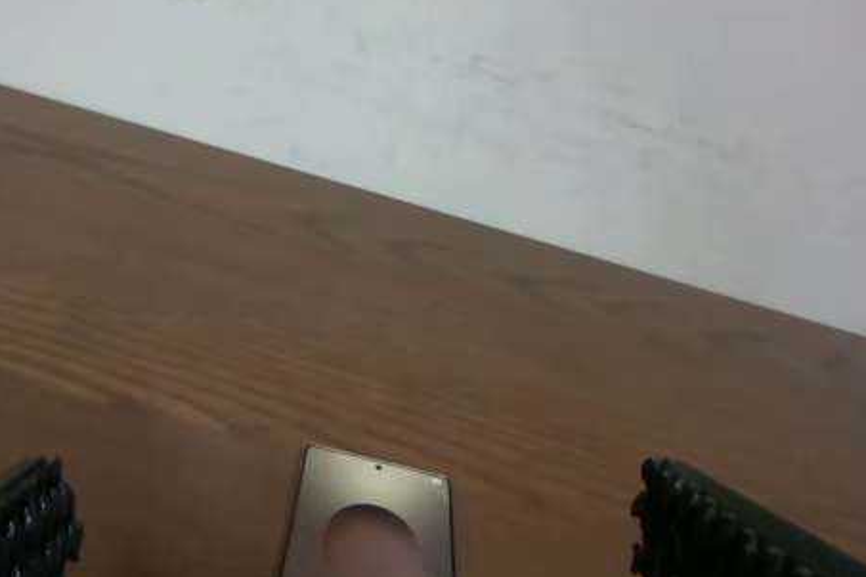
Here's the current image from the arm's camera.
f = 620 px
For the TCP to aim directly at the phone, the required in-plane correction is 1 millimetre right and 164 millimetres down.
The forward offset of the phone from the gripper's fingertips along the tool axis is 117 millimetres.
